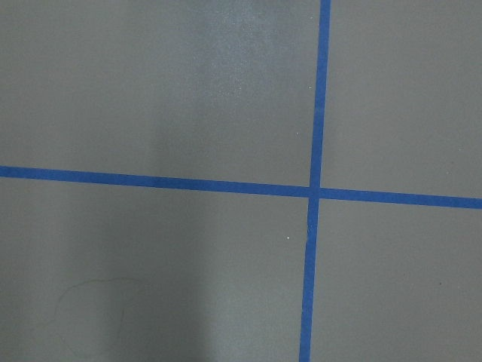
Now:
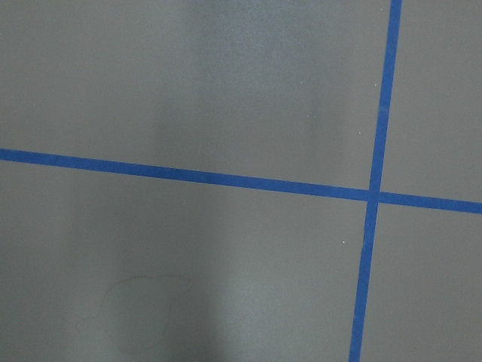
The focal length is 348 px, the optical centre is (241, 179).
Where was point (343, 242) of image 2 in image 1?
[288, 238]
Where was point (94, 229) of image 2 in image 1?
[46, 237]
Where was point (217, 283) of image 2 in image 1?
[167, 283]
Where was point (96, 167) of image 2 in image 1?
[47, 176]
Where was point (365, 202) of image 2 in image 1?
[306, 198]
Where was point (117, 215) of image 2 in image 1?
[68, 222]
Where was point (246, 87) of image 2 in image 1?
[188, 95]
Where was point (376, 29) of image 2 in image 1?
[307, 36]
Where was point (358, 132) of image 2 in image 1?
[296, 132]
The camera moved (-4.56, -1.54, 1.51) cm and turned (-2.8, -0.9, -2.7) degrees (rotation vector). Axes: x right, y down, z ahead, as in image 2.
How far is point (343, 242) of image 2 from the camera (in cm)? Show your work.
Match in image 1: (288, 238)
Lens distortion: small
Without the rotation = (288, 238) rotated by (2.8, 0.9, 2.7) degrees = (291, 223)
Parallax in x = 291 - 343 = -52 px
Pixels from centre = 291 - 241 = 50 px
Depth = (focal length * move right - pixels from centre * move ahead) / parallax = (348 * (-4.56) - 50 * 1.51) / (-52) = (-1586.88 - 75.5) / (-52) = -1662.38 / (-52) = 32.0 cm
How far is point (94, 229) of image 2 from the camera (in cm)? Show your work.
Match in image 1: (46, 237)
Lens distortion: small
Without the rotation = (46, 237) rotated by (2.8, 0.9, 2.7) degrees = (52, 210)
Parallax in x = 52 - 94 = -42 px
Pixels from centre = 52 - 241 = -189 px
Depth = (focal length * move right - pixels from centre * move ahead) / parallax = (348 * (-4.56) - (-189) * 1.51) / (-42) = (-1586.88 - (-285.39)) / (-42) = -1301.49 / (-42) = 31.0 cm
